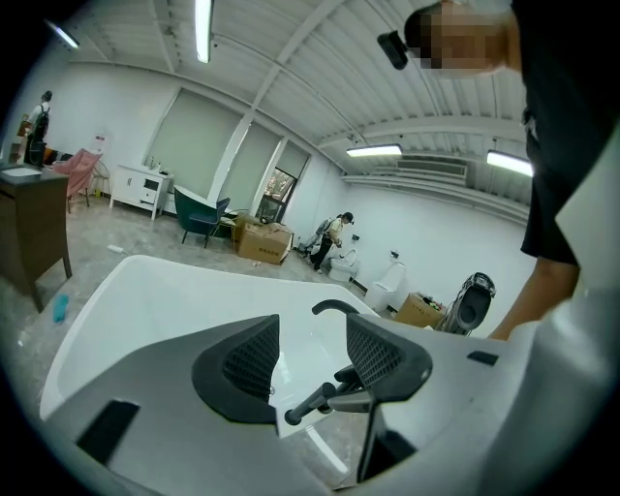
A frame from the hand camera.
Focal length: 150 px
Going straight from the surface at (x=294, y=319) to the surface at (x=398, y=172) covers 3.31 m.
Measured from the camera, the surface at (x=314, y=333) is 1.11 m away.
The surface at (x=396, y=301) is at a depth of 2.68 m.
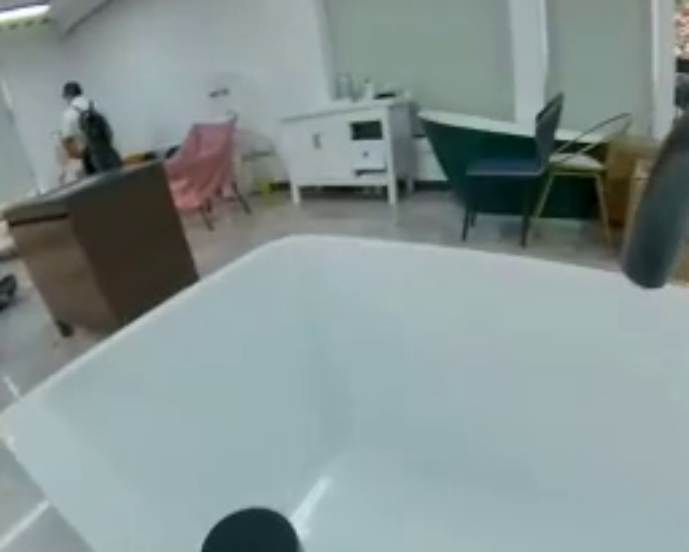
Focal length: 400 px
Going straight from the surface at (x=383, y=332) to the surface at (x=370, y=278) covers 0.12 m.
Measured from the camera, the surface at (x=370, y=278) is 0.89 m away.
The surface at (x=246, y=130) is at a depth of 4.27 m.
